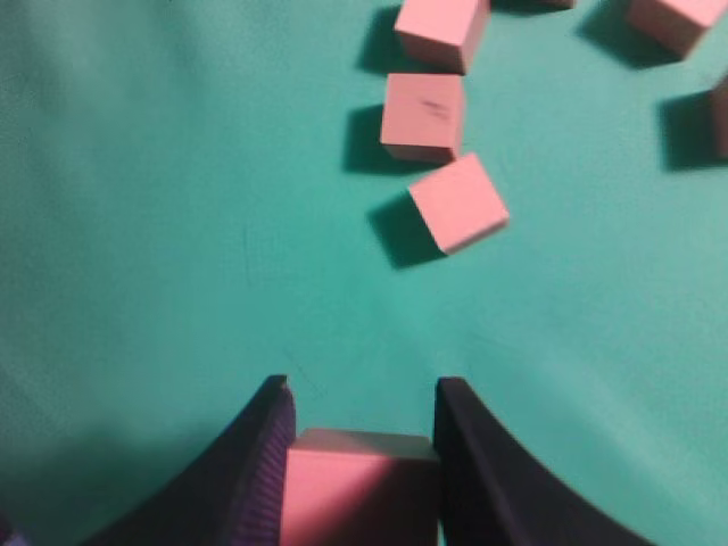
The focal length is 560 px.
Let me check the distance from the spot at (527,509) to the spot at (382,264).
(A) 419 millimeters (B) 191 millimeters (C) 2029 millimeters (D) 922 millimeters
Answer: (B)
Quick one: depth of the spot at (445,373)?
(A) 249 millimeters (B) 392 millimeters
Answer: (A)
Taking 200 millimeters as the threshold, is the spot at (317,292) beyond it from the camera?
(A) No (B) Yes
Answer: (B)
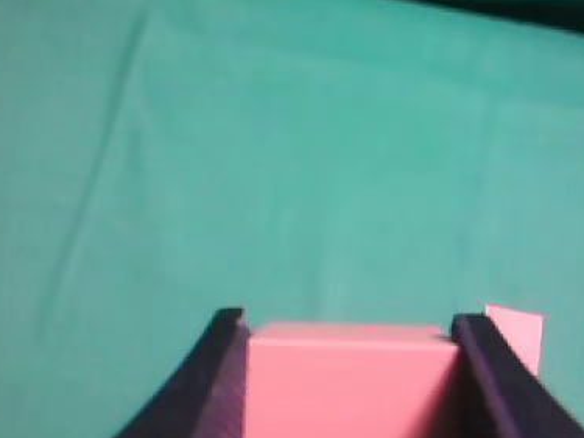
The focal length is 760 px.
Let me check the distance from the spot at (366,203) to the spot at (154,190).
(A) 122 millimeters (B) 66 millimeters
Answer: (A)
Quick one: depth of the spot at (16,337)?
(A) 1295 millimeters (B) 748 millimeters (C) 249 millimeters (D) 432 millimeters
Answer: (D)
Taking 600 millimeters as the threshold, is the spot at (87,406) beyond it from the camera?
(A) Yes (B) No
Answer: (B)
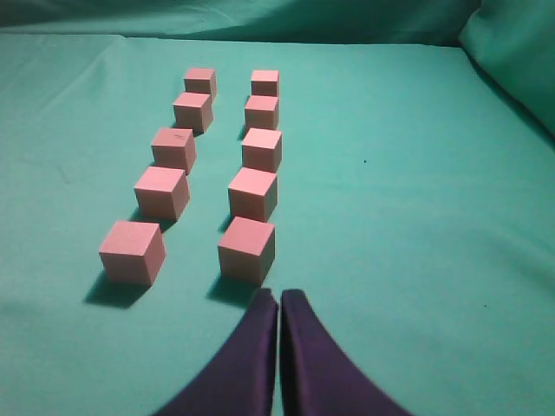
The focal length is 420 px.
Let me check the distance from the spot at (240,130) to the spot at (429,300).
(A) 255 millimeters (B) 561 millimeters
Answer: (A)
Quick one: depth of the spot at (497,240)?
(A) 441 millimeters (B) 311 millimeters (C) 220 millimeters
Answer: (B)
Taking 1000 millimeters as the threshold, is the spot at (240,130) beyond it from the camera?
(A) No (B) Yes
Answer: (A)
